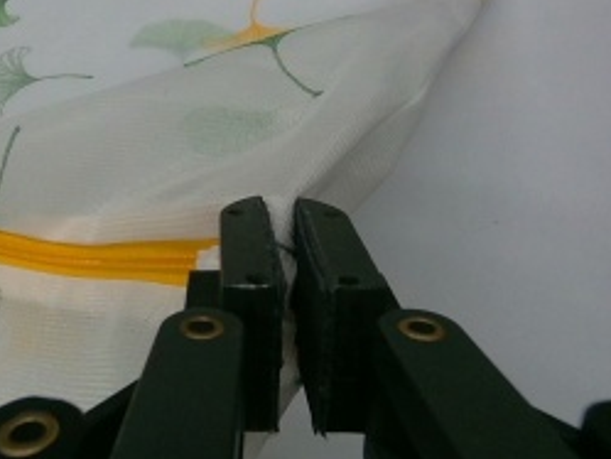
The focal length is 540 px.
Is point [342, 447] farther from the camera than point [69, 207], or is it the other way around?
point [69, 207]
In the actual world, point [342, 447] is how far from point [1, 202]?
139 millimeters
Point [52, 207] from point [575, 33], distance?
237 millimeters
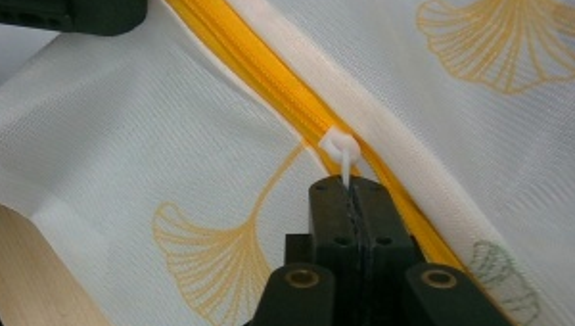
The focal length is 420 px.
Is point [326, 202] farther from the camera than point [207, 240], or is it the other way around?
point [207, 240]
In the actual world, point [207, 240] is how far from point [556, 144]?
122 millimeters
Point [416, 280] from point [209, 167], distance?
81 millimeters
